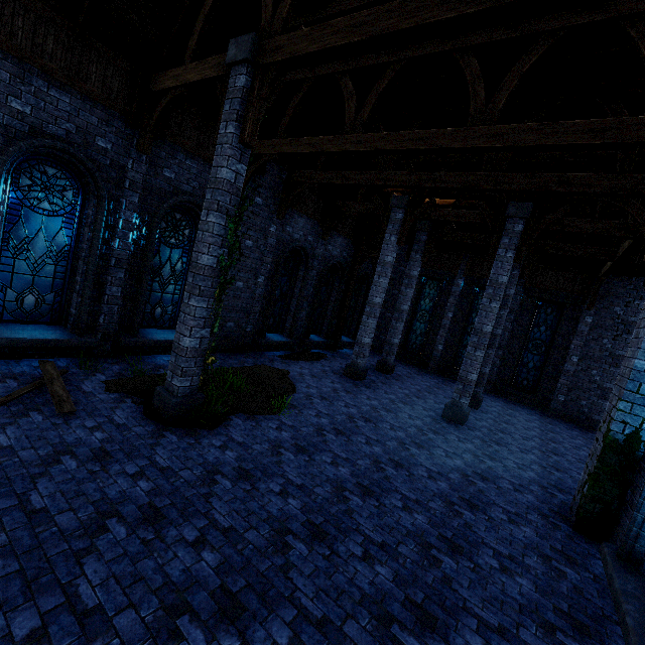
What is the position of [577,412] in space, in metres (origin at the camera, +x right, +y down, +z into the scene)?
(11.95, 4.22, 15.09)

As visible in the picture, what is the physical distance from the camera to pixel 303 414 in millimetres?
8180

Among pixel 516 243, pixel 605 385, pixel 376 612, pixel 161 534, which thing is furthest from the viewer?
pixel 605 385

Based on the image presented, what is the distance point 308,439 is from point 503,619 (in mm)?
4077

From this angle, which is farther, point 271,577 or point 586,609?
point 586,609

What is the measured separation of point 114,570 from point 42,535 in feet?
2.97

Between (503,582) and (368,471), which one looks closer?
(503,582)

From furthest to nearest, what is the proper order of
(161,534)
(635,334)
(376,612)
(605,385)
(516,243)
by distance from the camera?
(605,385), (516,243), (635,334), (161,534), (376,612)

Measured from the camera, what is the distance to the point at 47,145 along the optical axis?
6441 mm

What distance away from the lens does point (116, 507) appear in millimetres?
3961

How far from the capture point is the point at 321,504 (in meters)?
4.98

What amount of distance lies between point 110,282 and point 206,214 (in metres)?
4.02

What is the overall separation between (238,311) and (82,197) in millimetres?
5593

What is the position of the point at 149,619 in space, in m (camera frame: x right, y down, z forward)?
(-1.54, 2.65, 2.88)

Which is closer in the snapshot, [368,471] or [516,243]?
[368,471]

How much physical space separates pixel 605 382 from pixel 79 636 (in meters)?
19.0

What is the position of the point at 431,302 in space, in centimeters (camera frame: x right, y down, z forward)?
(662, -119, 1953)

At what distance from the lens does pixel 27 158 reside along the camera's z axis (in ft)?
22.1

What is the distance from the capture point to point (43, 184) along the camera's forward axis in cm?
703

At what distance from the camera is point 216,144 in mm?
6133

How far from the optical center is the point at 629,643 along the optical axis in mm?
3316

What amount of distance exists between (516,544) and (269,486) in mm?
4109

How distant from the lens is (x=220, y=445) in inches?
230
